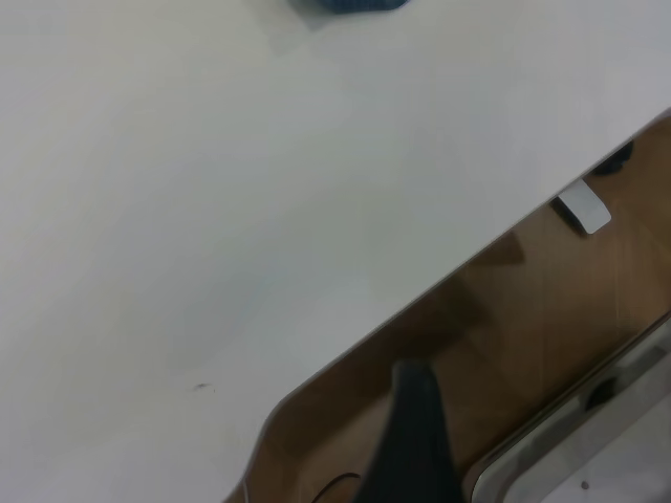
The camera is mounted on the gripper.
Can you measure the spot at pixel (546,147) to the spot at pixel (380,122)? In centimetres, please. Say it as you would aloud. eight centimetres
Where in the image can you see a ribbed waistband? not found
Where in the image can you see a brown floor? (545,314)
Camera distance of the spot at pixel (206,374)? In centimetres, please. Say it as you would aloud. twenty-eight centimetres
